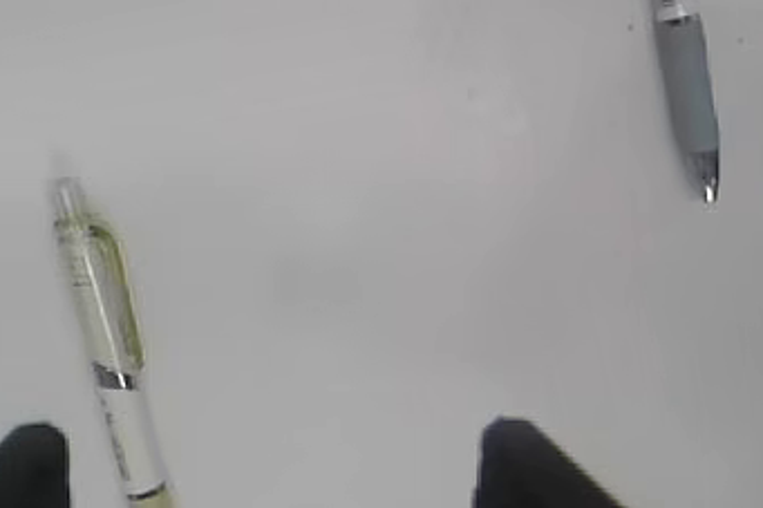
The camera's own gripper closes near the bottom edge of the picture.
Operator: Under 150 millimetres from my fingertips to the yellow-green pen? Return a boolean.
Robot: false
